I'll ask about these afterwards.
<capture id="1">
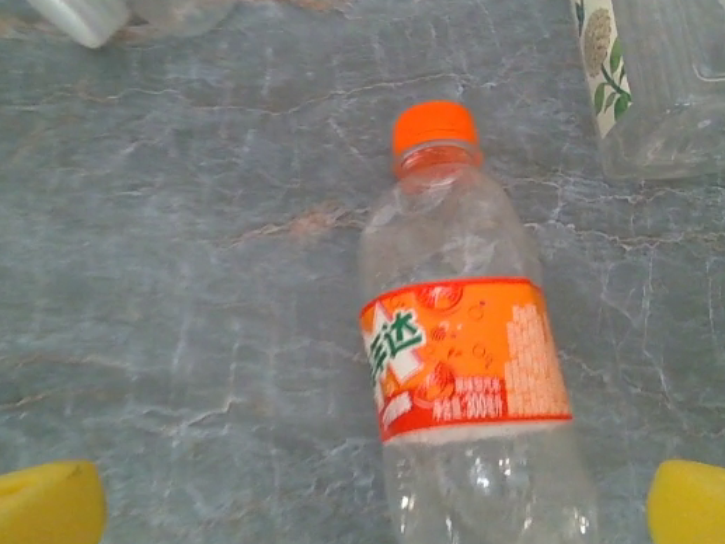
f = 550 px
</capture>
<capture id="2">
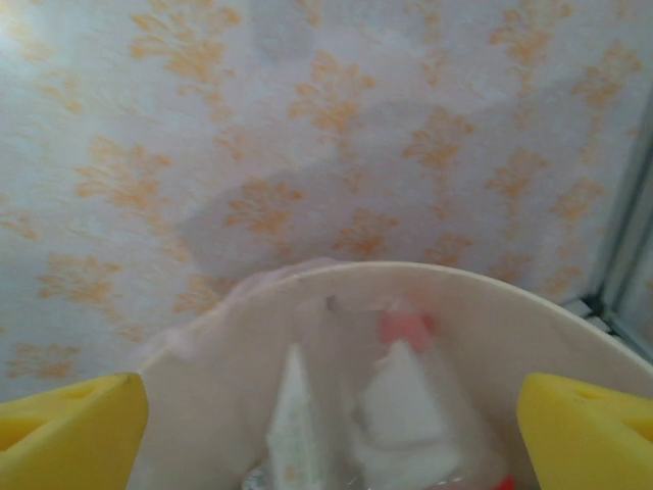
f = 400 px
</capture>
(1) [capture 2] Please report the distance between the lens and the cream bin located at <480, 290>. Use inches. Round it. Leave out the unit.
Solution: 7
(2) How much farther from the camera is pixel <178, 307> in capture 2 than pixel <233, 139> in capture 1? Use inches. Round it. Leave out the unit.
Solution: 4
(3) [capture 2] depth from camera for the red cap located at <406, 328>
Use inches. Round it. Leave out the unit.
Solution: 9
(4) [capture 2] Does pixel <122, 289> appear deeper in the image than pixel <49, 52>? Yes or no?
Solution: Yes.
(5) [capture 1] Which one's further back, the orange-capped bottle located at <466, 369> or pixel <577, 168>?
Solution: pixel <577, 168>
